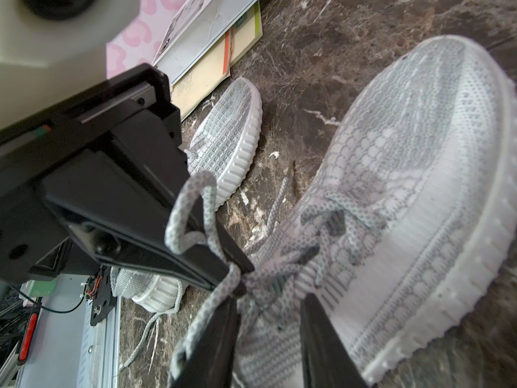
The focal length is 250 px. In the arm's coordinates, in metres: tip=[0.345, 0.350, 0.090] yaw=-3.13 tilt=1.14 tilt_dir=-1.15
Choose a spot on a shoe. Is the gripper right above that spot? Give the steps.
Shoe: at (408, 177)
Where the gripper would land: (283, 310)
Error right in the image ≈ 0.055 m
Error up in the image ≈ 0.051 m
Image right, in the arm's axes = (cos(yaw), sin(yaw)) = (cos(-3.13), sin(-3.13)) = (-1.000, -0.012)
Image up, in the arm's axes = (-sin(yaw), cos(yaw)) = (0.012, -1.000)
Move = error right × image right + error up × image up = 0.055 × (-1.000, -0.012) + 0.051 × (0.012, -1.000) = (-0.054, -0.052) m
Target = tip + move = (0.345, 0.350) + (-0.054, -0.052) = (0.291, 0.298) m
Length of the move = √((-0.054)² + (-0.052)²) = 0.075 m
Lined up (within 0.02 m)? 0.075 ≥ 0.02, so no
